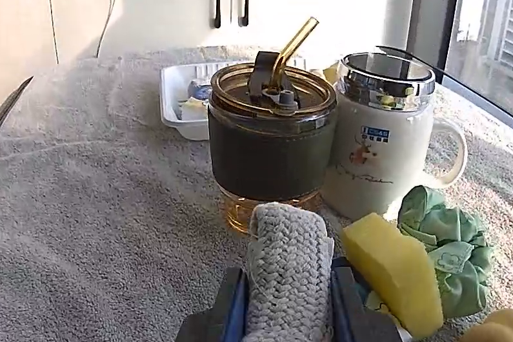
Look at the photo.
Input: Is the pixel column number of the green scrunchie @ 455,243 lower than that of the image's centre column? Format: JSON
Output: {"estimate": "no"}
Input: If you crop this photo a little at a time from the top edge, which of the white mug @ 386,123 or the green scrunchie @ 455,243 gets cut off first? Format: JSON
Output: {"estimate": "the white mug"}
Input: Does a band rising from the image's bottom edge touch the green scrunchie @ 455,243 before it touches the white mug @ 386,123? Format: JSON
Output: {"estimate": "yes"}
